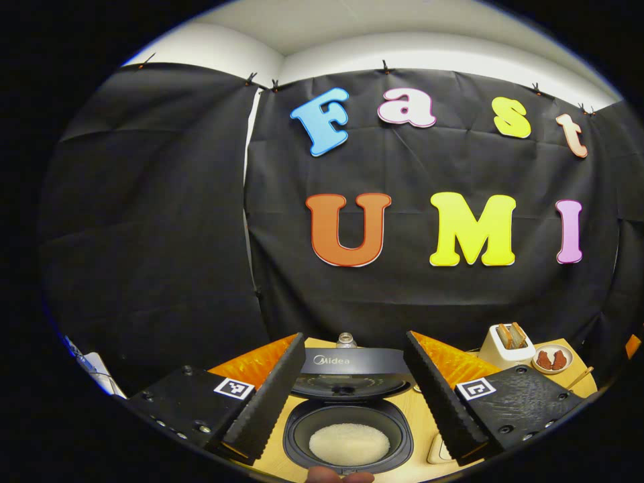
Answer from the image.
What's the camera depth reading for pixel (278, 270) in centimeters?
84.9
How far away from the viewer does pixel (435, 92) sit in centimeters?
56.0
Which one is more distant from the lens: pixel (306, 329) or pixel (429, 104)?
pixel (306, 329)
pixel (294, 194) further than 40 cm from cam
Yes
between pixel (442, 169) and pixel (315, 256) which is further from camera
pixel (315, 256)
how far away is pixel (278, 270) from pixel (315, 256)
I need it in centimeters.
17.5
dist pixel (306, 329) to pixel (294, 194) in centimeters?
62.7
